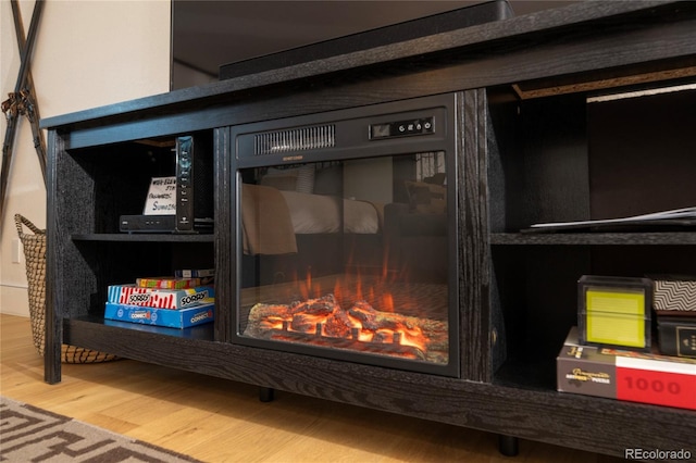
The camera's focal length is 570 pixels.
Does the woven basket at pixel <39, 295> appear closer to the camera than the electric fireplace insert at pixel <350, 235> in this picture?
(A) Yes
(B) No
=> B
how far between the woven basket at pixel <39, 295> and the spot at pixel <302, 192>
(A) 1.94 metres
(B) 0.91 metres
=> B
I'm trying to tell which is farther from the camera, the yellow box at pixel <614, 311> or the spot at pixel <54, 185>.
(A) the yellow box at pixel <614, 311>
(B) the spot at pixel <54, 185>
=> B
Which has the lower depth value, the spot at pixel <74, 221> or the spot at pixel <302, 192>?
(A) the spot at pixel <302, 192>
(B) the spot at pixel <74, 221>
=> A
